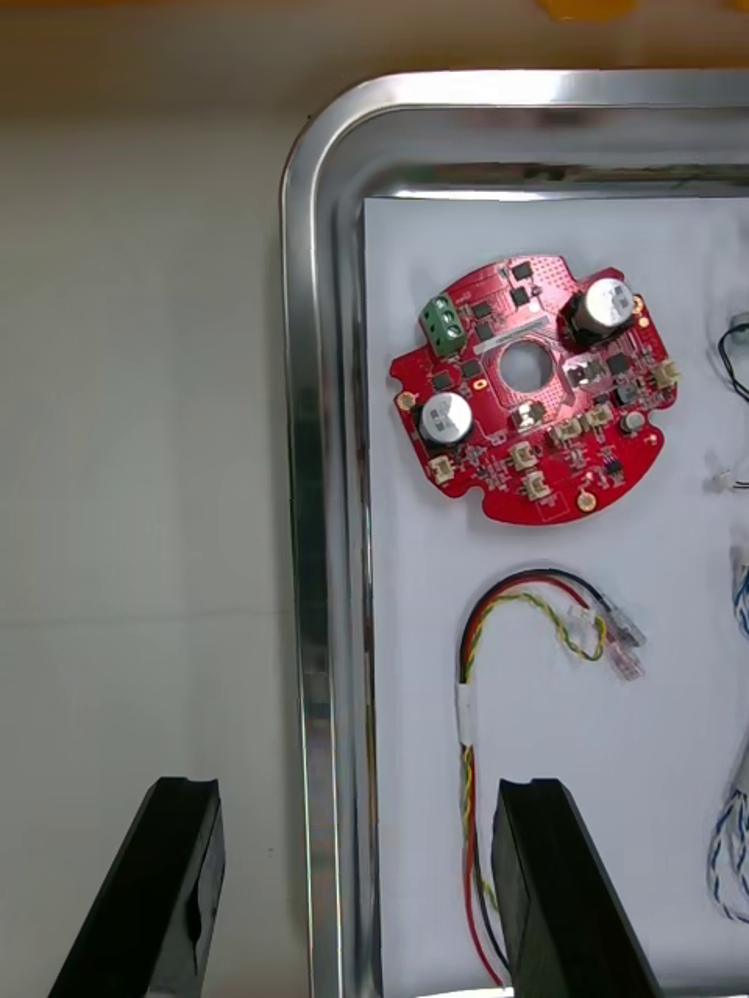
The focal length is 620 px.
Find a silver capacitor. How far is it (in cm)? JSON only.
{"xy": [443, 417], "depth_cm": 19.0}
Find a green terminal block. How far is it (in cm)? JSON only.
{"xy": [440, 320], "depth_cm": 20.0}
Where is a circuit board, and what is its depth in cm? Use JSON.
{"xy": [589, 428], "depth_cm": 20.3}
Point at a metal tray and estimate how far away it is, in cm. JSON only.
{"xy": [476, 136], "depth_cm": 19.0}
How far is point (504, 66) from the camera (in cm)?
20.7
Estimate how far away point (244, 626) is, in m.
0.224
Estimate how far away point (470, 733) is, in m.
0.228
